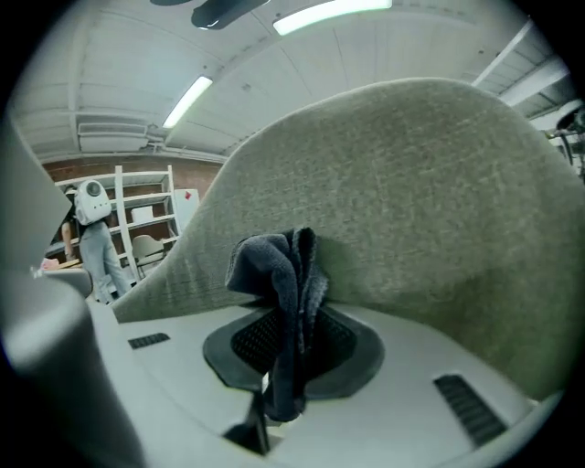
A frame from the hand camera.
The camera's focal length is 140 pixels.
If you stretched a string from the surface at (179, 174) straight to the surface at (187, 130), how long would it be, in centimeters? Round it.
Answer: It comes to 108 cm.
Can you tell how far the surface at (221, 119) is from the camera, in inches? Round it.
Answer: The surface at (221, 119) sits about 90 in away.
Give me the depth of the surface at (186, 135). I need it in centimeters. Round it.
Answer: About 232 cm from the camera.
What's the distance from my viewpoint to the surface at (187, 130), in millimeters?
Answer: Approximately 2175 mm.
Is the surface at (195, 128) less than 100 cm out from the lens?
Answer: No.
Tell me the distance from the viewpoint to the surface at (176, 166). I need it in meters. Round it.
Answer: The surface at (176, 166) sits about 2.58 m away.
